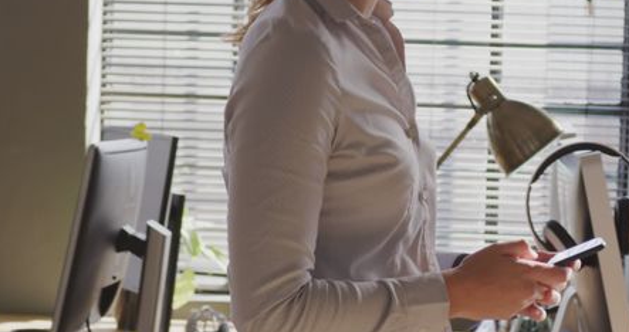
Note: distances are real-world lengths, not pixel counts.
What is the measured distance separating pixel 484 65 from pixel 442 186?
16.3 inches

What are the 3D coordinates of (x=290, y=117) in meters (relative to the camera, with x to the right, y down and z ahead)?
(-0.02, -0.05, 1.48)

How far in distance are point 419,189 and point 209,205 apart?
10.2 feet

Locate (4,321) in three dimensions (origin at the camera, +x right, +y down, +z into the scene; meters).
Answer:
(-0.90, 0.45, 4.31)

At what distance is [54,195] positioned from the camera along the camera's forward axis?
4463 mm

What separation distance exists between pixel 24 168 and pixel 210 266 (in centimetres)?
67

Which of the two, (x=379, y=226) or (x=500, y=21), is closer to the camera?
(x=379, y=226)

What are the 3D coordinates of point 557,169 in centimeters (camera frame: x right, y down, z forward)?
(45, 1, 271)

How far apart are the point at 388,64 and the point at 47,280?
2951 millimetres

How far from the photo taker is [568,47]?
4.72 m

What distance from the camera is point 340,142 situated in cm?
154

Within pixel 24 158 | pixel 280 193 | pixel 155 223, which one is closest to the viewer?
pixel 280 193

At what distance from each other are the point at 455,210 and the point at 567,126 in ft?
1.47

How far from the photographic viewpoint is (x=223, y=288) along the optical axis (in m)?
4.69

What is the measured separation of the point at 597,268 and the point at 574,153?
0.41 m

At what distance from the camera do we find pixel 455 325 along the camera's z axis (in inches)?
175

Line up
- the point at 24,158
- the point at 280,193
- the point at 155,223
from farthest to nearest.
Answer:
the point at 24,158 > the point at 155,223 > the point at 280,193

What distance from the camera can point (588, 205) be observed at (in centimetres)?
217

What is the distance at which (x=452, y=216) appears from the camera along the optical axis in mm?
4743

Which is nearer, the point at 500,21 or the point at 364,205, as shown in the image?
the point at 364,205

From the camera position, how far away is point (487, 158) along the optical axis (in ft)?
15.5

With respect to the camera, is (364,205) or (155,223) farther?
(155,223)

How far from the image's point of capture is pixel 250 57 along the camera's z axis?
1.54m
